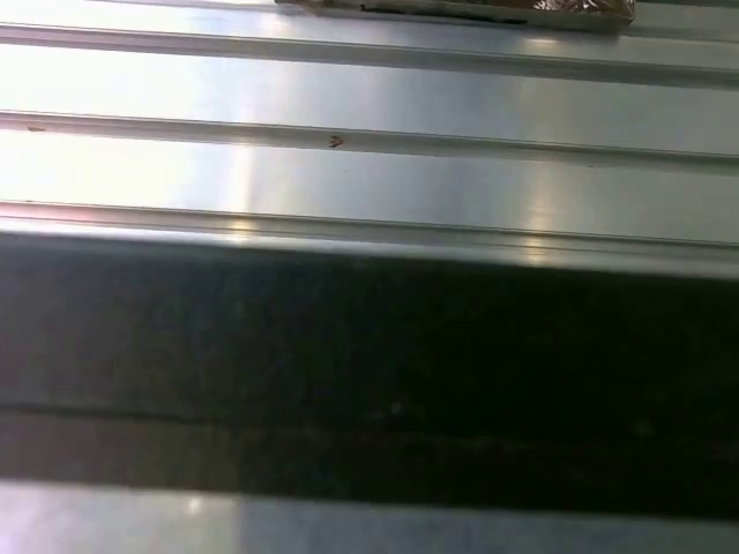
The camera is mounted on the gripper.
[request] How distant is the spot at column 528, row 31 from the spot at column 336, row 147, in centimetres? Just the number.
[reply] 10.1
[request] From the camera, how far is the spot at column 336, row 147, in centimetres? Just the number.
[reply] 19.9
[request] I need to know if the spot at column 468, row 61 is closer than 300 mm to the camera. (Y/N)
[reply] Y
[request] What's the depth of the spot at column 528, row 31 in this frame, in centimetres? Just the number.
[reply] 20.4
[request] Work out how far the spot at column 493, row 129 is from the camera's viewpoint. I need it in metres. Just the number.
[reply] 0.201
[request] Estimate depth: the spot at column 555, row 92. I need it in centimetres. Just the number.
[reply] 20.2
